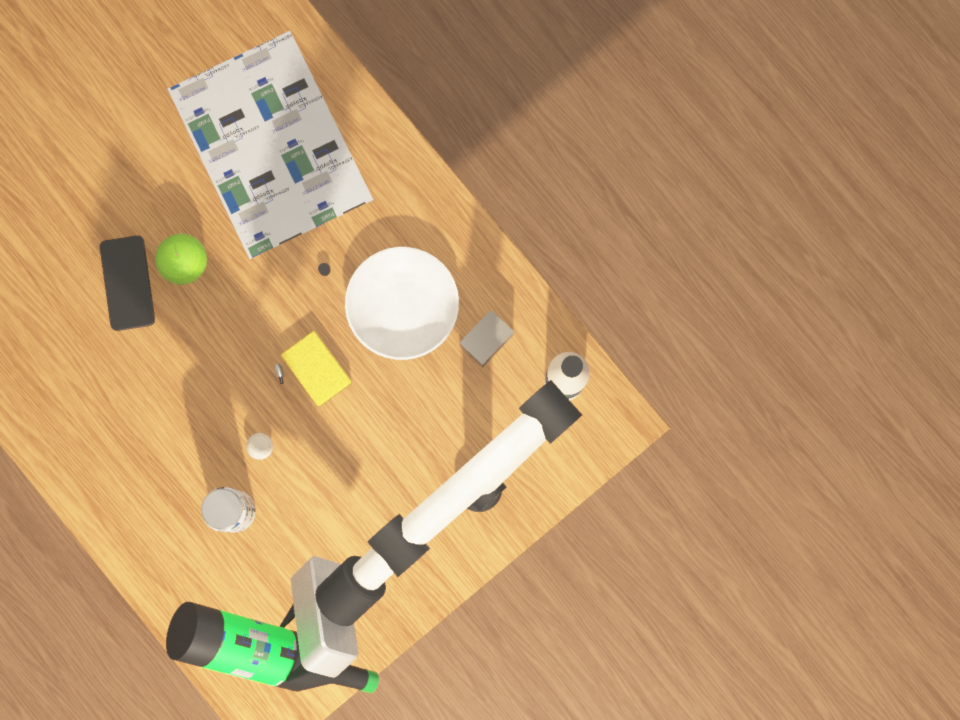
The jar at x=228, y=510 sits 2.53 m from the camera.
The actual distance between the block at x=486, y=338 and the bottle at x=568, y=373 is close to 0.22 m.
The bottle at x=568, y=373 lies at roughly 2.47 m from the camera.
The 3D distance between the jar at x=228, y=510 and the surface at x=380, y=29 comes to 1.40 m.
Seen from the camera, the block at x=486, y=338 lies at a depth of 2.65 m.
